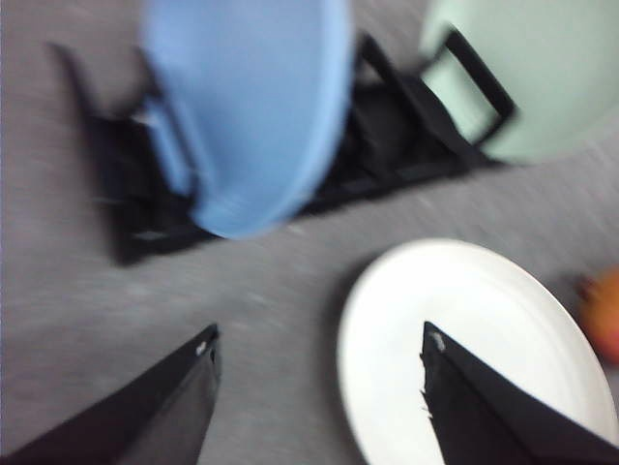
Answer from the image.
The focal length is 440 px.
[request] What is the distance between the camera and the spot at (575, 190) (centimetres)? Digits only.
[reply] 46.5
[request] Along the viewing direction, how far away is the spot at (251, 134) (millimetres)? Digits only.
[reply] 293
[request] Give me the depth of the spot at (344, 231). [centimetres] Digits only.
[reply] 36.4
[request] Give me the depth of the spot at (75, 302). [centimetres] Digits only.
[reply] 28.1
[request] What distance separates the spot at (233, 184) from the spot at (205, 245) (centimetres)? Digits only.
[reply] 5.3
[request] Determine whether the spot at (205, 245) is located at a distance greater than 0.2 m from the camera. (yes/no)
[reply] Yes
